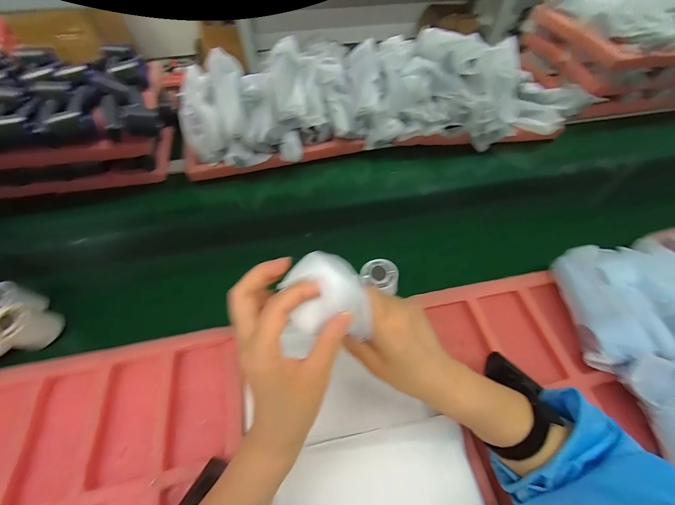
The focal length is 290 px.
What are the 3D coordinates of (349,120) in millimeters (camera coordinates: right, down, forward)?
(28, -307, 671)

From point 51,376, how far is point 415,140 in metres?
0.803

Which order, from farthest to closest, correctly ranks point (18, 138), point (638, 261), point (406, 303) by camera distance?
point (18, 138) → point (638, 261) → point (406, 303)

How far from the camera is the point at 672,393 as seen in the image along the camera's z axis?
13.34 inches

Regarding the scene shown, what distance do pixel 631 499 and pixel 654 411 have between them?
18.8 cm

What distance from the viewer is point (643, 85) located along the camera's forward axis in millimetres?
721

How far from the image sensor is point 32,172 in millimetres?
597

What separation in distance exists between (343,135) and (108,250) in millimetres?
696

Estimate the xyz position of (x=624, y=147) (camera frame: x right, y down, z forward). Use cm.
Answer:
(121.1, -44.6, 122.1)

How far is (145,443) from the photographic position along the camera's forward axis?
353 millimetres

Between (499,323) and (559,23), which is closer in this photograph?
(499,323)

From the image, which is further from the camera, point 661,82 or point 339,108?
point 661,82

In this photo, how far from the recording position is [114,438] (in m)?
0.354

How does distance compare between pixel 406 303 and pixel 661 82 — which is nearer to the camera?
pixel 406 303

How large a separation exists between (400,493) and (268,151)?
0.640 meters

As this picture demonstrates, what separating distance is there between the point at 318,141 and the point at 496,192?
21.79 inches

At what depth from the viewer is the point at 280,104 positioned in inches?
24.56

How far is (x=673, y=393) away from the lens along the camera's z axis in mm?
338

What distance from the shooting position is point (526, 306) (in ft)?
1.511

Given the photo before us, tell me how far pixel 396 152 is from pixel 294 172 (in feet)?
0.887

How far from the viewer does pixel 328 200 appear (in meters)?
0.854

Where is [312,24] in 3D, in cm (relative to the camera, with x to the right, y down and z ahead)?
(-19.7, -183.1, 232.2)

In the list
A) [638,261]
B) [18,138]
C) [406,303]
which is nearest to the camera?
[406,303]
